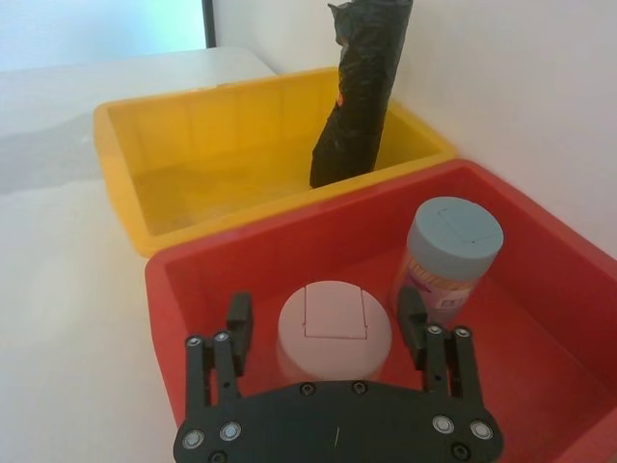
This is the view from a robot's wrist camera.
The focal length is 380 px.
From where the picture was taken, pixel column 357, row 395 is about 114mm away.
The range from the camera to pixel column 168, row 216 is 320mm.
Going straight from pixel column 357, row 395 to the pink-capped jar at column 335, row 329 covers 46mm.
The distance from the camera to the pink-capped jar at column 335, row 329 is 159mm.
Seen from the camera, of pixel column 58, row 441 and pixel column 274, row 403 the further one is pixel column 58, row 441.
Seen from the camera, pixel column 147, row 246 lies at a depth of 204mm.
